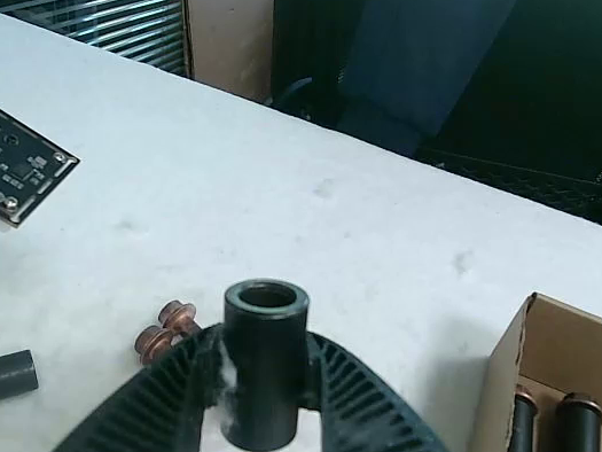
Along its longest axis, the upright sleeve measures 4.3 cm.
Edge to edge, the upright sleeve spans 2.1 cm.
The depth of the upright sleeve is 11.8 cm.
